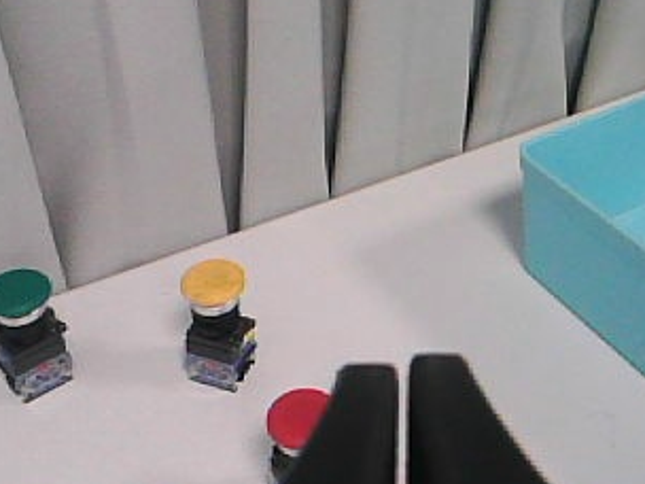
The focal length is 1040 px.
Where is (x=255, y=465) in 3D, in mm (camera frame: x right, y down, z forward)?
(-37, 128, 617)

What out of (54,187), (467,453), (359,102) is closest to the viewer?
(467,453)

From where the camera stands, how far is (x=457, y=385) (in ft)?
0.362

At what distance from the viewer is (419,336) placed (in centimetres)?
68.9

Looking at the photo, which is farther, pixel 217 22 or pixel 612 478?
pixel 217 22

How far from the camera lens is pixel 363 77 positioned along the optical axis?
0.735 meters

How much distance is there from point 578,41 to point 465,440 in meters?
0.818

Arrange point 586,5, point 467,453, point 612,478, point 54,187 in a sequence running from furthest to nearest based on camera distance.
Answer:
point 586,5 > point 54,187 > point 612,478 > point 467,453

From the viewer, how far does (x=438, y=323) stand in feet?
2.284

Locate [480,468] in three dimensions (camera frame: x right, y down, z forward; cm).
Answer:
(1.4, 2.0, 9.2)

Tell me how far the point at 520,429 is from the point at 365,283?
0.160m

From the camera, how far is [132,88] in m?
0.648

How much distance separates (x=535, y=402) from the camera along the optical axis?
25.24 inches

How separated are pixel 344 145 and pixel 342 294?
0.399 feet

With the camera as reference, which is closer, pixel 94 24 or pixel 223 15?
pixel 94 24

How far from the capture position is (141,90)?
0.652 meters

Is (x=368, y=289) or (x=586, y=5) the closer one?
(x=368, y=289)

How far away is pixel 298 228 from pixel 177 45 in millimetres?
187

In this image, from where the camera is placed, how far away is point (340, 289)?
2.379 feet

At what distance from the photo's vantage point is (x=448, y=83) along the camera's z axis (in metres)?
0.784

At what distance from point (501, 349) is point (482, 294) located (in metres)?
0.052

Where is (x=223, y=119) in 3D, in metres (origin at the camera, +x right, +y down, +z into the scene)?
(-0.068, -0.085, 0.726)

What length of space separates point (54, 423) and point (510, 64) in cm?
42.0
